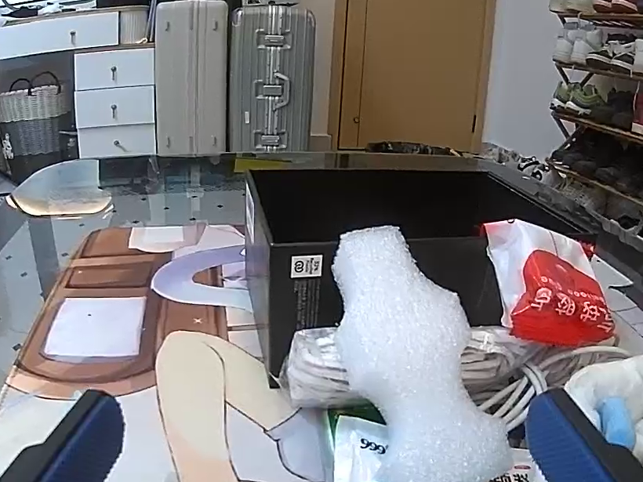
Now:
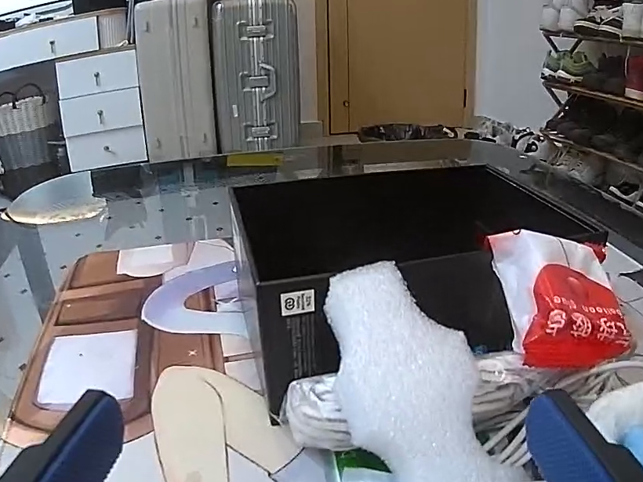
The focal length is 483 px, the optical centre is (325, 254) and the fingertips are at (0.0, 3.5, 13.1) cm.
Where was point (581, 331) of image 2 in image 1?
[565, 310]
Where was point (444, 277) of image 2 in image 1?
[442, 256]
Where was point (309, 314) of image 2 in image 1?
[316, 279]
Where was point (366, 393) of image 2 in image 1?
[366, 336]
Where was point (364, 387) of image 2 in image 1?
[364, 331]
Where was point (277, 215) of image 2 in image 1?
[290, 193]
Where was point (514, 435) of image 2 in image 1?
[499, 406]
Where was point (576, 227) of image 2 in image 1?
[568, 228]
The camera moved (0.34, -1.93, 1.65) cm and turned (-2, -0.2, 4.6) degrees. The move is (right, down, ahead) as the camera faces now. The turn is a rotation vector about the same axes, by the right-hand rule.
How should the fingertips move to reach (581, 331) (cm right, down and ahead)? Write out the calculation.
Same point in image 1: (565, 310)
Lens distortion: too large to triangulate
Depth by eye ≈ 15.3 cm
Right of the camera ≈ 9.1 cm
Down from the camera ≈ 2.7 cm
Offset = (right, down, depth) − fingertips = (9.1, 2.7, 15.3) − (0.0, 3.5, 13.1) = (9.1, -0.8, 2.2) cm
Would the fingertips close on that exact spot? no
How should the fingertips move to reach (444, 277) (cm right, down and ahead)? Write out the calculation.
Same point in image 1: (442, 256)
Lens distortion: small
Corrected for the turn = (442, 256) rotated by (2, 0.2, -4.6) degrees = (443, 230)
Disparity in y = 230 − 277 = -47 px
Pixels from centre = 230 − 254 = -24 px
Depth = (focal length × move down − pixels from centre × move ahead) / disparity = (483 × (-1.93) − (-24) × 1.65) / (-47) = (-932.19 − (-39.6)) / (-47) = -892.59 / (-47) = 19.0 cm
Right of the camera = (x − centre x) × depth / focal length = (444 − 325) × 19.0 / 483 = 4.7 cm
Down from the camera = (y − centre y) × depth / focal length = (277 − 254) × 19.0 / 483 = 0.9 cm
Offset = (right, down, depth) − fingertips = (4.7, 0.9, 19.0) − (0.0, 3.5, 13.1) = (4.7, -2.6, 5.9) cm
Would the fingertips close on that exact spot? no
